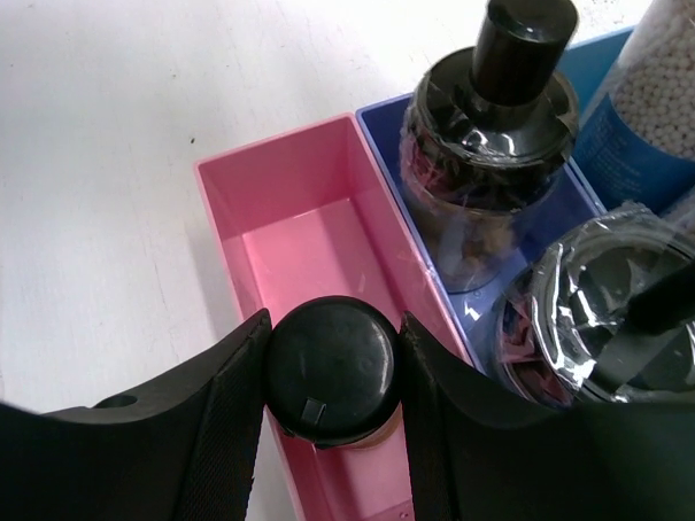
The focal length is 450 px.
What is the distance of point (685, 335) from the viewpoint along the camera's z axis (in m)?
0.12

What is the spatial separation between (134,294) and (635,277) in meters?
0.23

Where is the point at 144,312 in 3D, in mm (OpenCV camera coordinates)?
(-111, 29, 245)

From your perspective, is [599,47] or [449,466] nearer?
[449,466]

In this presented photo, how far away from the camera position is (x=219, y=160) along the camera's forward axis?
0.20 meters

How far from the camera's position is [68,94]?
31.0cm

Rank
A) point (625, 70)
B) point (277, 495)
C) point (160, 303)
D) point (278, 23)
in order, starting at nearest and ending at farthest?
1. point (625, 70)
2. point (277, 495)
3. point (160, 303)
4. point (278, 23)

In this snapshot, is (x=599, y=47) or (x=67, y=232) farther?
(x=67, y=232)

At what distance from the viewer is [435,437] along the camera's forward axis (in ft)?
0.22

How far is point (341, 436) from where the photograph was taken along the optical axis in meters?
0.11

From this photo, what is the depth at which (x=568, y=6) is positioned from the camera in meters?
0.12

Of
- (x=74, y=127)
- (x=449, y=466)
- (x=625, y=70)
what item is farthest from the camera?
(x=74, y=127)

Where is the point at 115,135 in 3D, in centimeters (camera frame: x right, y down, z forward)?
(-15.1, -8.1, 29.4)

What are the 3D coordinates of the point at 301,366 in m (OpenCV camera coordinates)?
(-0.012, 0.028, 0.117)

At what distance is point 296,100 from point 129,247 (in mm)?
141

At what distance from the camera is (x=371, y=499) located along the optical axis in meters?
0.20

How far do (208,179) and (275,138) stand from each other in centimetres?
3.6

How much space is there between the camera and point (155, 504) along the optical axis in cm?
5.9

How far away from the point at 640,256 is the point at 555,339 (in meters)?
0.04

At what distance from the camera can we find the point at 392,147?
0.724 feet

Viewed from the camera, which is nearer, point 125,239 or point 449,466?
point 449,466

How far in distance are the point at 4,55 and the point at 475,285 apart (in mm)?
363

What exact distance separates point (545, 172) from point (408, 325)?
7.0 centimetres
